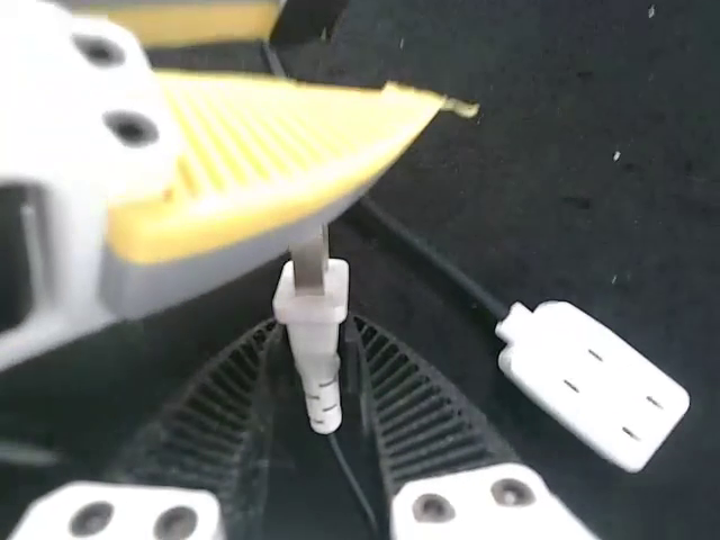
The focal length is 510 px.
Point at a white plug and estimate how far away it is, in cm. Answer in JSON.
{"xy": [591, 381], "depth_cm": 14.9}
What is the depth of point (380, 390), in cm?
10.1
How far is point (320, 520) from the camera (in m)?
0.157
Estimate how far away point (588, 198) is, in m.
0.182
